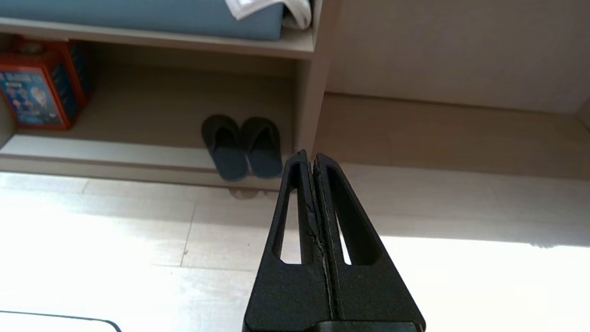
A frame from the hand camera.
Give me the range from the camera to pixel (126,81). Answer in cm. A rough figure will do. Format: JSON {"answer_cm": 112}
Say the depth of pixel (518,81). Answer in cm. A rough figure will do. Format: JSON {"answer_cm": 134}
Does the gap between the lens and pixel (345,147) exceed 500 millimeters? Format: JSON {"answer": true}
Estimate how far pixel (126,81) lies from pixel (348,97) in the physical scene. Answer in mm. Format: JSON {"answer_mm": 819}
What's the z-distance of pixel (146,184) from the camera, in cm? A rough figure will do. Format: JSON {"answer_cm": 93}
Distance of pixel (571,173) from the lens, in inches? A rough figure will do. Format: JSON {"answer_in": 47}
